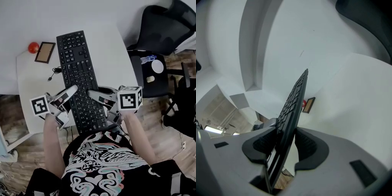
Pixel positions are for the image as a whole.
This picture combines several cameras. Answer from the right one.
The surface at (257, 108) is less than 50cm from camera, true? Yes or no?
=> No
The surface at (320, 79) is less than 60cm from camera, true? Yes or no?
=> Yes
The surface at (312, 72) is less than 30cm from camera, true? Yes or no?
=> No
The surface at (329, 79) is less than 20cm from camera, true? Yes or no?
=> No
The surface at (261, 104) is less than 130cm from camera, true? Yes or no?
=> Yes
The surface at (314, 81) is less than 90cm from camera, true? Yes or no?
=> Yes
